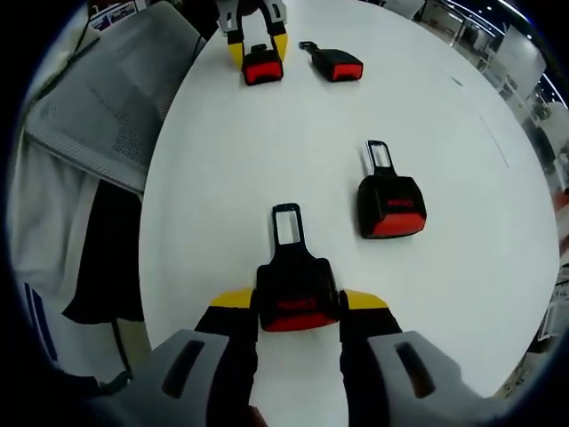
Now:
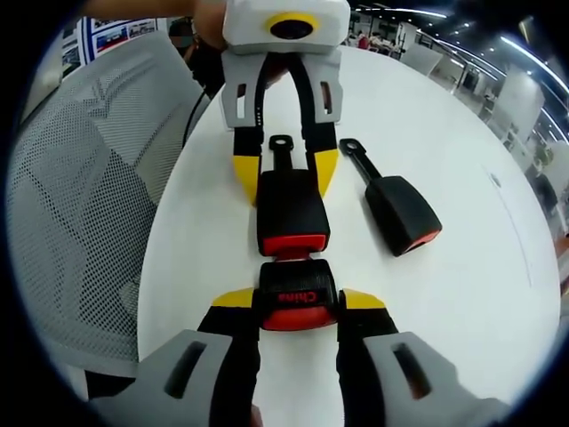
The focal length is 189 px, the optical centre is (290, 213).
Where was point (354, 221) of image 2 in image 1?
[300, 75]
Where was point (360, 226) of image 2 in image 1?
[304, 76]
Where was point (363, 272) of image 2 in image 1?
[305, 92]
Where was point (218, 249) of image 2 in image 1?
[214, 95]
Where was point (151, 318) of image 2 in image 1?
[166, 139]
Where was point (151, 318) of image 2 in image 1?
[165, 139]
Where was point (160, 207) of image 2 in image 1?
[176, 93]
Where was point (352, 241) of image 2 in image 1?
[298, 81]
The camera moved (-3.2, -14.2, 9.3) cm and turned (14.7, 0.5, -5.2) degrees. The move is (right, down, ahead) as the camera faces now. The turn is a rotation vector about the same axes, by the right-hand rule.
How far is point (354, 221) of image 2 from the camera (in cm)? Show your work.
Match in image 1: (300, 75)
Lens distortion: too large to triangulate
Estimated depth: about 16.8 cm
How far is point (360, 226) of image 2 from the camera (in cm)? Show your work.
Match in image 1: (304, 76)
Lens distortion: too large to triangulate
Estimated depth: about 16.5 cm
